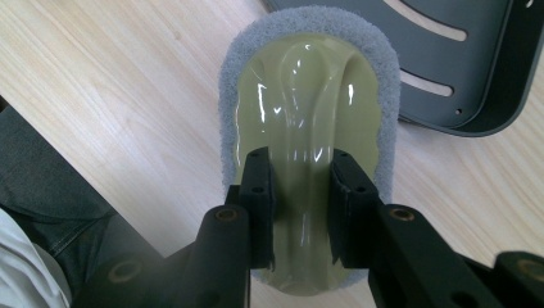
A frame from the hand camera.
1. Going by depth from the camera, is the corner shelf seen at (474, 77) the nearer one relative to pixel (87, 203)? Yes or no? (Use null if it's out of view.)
yes
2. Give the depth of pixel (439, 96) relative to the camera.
about 21.2 cm
